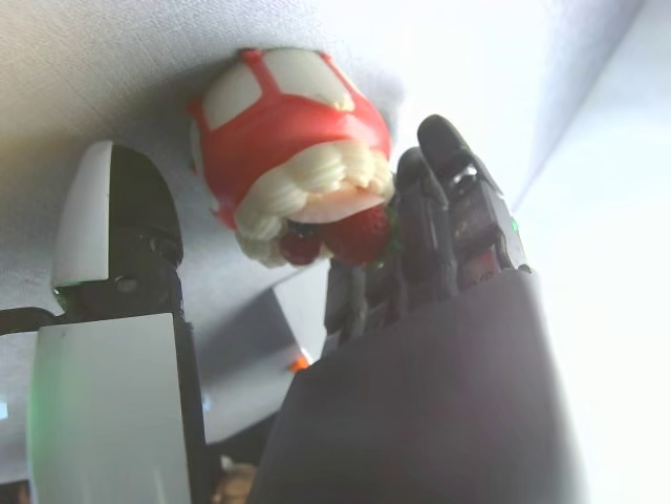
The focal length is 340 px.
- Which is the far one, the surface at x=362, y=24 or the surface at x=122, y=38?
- the surface at x=362, y=24
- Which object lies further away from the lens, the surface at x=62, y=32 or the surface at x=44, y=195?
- the surface at x=44, y=195
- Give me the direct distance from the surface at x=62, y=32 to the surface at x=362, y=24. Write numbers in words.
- eighty-nine millimetres
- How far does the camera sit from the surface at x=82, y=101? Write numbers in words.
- ninety-eight millimetres
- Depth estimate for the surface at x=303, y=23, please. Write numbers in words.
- one hundred twelve millimetres
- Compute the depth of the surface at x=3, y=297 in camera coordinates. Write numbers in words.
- one hundred forty millimetres
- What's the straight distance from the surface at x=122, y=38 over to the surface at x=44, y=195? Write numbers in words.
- sixty-two millimetres
